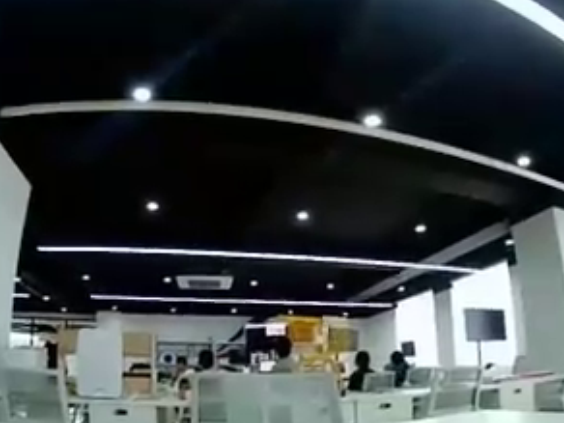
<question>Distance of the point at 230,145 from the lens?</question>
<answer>360 cm</answer>
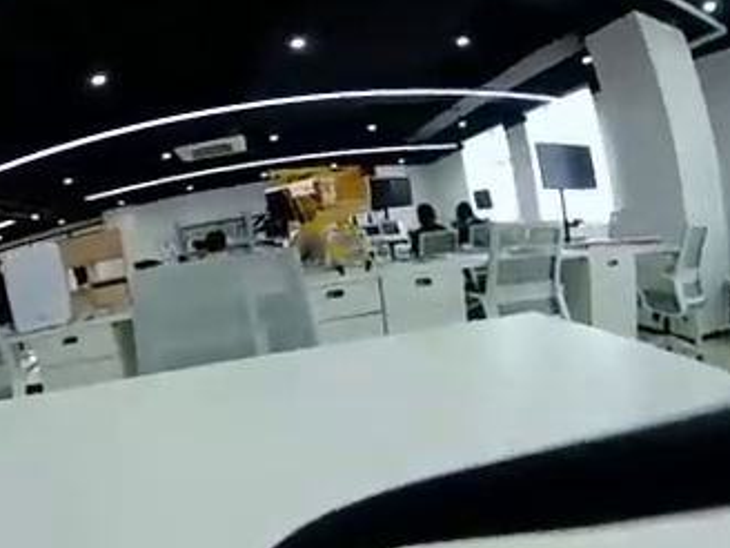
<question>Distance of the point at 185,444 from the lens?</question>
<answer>36 cm</answer>
